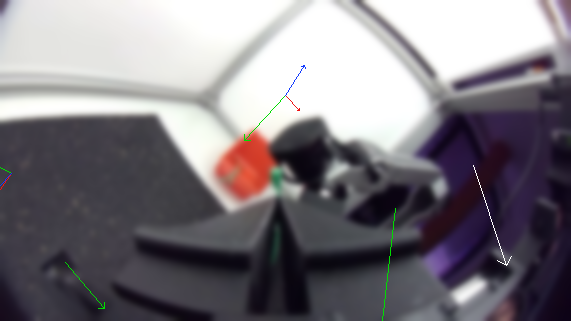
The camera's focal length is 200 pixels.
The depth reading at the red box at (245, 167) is 73.0 cm.
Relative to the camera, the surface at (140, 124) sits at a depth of 42.3 cm.
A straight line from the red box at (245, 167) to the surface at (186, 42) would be 48.0 cm long.
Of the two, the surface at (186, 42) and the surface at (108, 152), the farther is the surface at (186, 42).
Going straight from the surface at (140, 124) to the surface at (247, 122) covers 48.3 cm.
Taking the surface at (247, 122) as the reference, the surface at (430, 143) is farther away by 124.6 cm.
